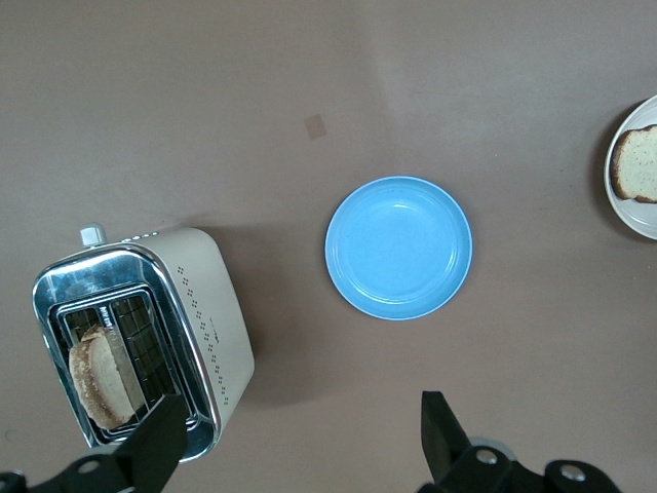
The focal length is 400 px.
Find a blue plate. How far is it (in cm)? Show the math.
Location: (397, 236)
Edges: (325, 248), (471, 248)
Size in pixels = 471 − 325 = 146 px
Actual size ≈ 20.0 cm
Depth = focal length × actual size / size in pixels = 400 × 20.0 / 146 = 54.8 cm
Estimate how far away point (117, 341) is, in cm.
41.2
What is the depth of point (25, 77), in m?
0.551
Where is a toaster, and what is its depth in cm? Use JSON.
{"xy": [158, 287], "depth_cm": 39.9}
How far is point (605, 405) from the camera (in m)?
0.591
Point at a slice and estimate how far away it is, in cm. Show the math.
Location: (634, 151)
Edges: (633, 129), (633, 198)
Size in pixels = 198 − 129 = 69 px
Actual size ≈ 8.9 cm
Depth = focal length × actual size / size in pixels = 400 × 8.9 / 69 = 51.6 cm
